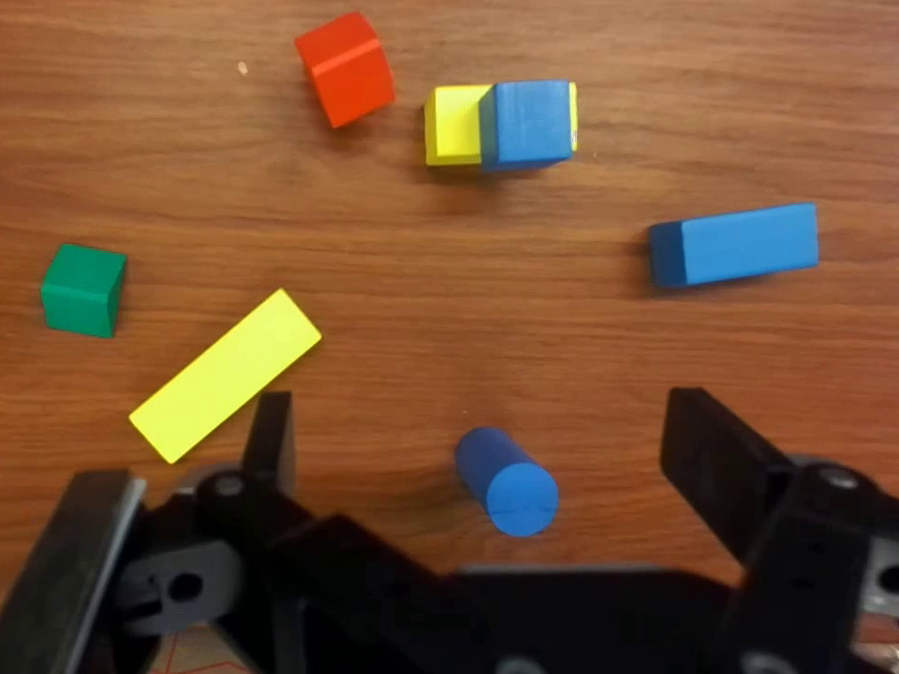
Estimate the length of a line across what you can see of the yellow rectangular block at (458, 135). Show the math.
True size ≈ 3.3 cm
Opposite edges: (458, 85), (458, 165)
Size in the image = 165 − 85 = 80 px
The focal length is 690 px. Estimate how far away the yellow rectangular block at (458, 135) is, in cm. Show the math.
Distance = focal length × true size / size in the image = 690 × 3.3 / 80 = 28.5 cm
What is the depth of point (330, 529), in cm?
9.8
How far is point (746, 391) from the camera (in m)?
0.345
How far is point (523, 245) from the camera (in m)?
0.331
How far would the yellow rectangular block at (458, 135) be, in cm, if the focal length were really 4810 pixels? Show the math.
Distance = focal length × true size / size in the image = 4810 × 3.3 / 80 = 198.4 cm
